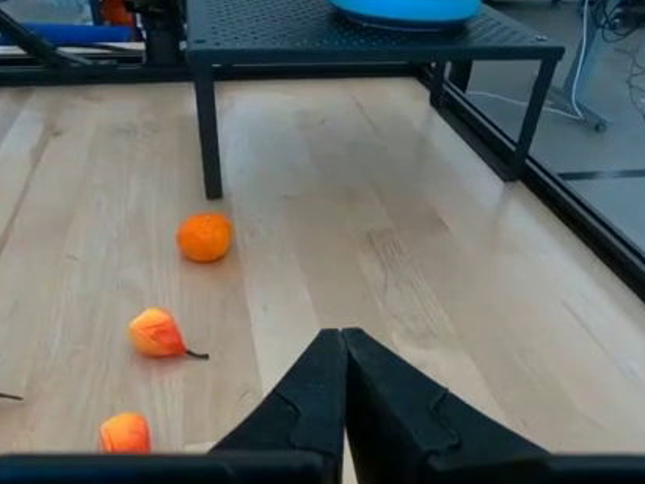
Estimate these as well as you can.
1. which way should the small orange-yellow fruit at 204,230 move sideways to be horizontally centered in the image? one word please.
Right.
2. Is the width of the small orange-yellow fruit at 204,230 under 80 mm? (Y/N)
Y.
